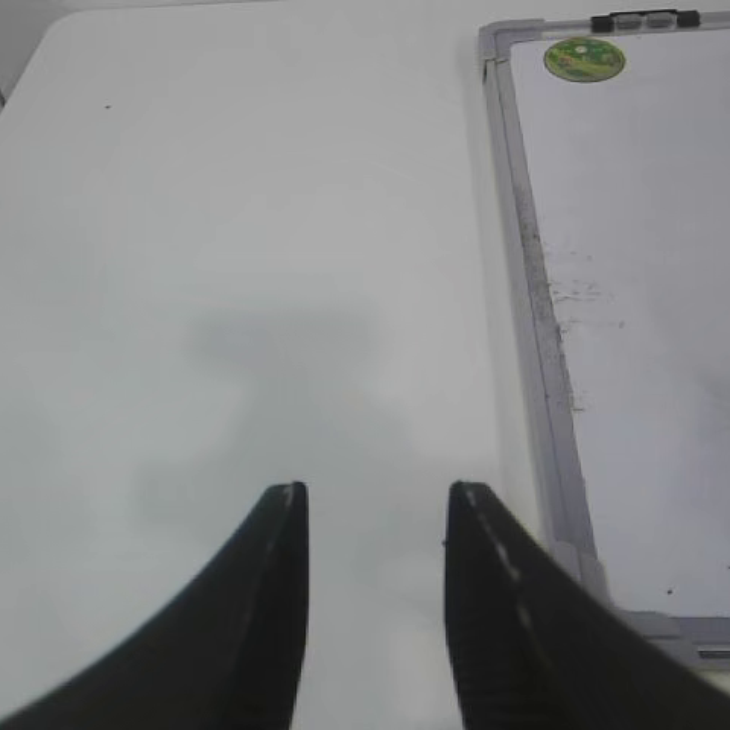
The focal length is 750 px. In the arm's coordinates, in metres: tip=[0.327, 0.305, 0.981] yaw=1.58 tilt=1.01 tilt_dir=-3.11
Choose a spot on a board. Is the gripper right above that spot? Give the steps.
Board: pixel (698, 304)
Spot straight below the gripper: below the picture
Error right in the picture: about 0.165 m
Error up in the picture: about 0.209 m
Picture right, in the arm's axes = (cos(yaw), sin(yaw)) = (cos(1.58), sin(1.58)) = (-0.009, 1.000)
Picture up, in the arm's axes = (-sin(yaw), cos(yaw)) = (-1.000, -0.009)
Move = error right * picture right + error up * picture up = 0.165 * (-0.009, 1.000) + 0.209 * (-1.000, -0.009) = (-0.210, 0.163) m
New position = tip + move = (0.327, 0.305) + (-0.210, 0.163) = (0.117, 0.468) m
Length of the move = sqrt((-0.210)^2 + 0.163^2) = 0.266 m
Lined up (within 0.02 m)? 0.266 >= 0.02, so no
